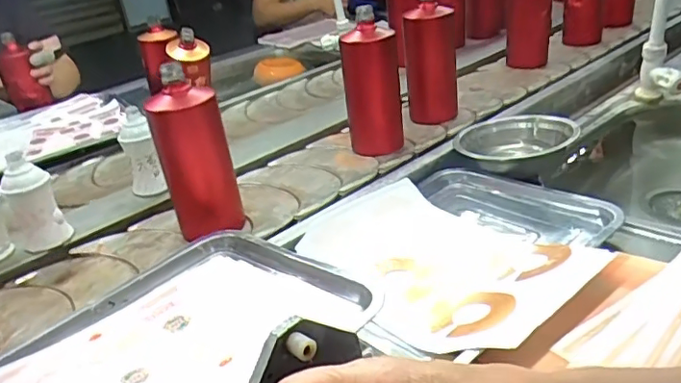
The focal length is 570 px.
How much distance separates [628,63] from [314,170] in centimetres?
65.4

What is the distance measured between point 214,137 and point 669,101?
74.0 cm

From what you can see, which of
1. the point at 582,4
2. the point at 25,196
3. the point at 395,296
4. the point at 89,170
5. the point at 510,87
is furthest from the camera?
the point at 582,4

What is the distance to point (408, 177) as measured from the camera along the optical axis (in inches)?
30.04

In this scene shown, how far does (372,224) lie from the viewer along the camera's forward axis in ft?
2.205

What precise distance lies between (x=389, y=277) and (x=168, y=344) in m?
0.230

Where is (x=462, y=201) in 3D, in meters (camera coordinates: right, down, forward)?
(0.159, 0.013, 0.740)

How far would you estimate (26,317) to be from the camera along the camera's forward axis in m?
0.617

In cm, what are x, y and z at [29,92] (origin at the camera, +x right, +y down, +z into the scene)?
(-68.1, -21.6, 123.9)

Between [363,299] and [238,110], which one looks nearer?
[363,299]

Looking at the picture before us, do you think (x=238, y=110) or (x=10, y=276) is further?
(x=238, y=110)

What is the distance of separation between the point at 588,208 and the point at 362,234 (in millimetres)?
265

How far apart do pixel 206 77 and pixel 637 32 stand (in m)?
0.924

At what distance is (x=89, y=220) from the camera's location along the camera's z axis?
0.817m

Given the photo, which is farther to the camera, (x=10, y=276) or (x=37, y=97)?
(x=37, y=97)

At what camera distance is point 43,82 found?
4.075ft

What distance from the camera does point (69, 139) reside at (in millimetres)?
1060

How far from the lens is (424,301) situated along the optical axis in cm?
56.7

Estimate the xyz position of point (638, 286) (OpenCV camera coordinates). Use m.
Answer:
(0.280, 0.089, 0.533)

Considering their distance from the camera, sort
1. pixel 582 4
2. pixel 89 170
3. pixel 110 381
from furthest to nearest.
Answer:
1. pixel 582 4
2. pixel 89 170
3. pixel 110 381

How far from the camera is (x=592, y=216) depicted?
64.5cm

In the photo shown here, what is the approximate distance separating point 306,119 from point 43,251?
23.65 inches

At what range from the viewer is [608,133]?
3.022 ft
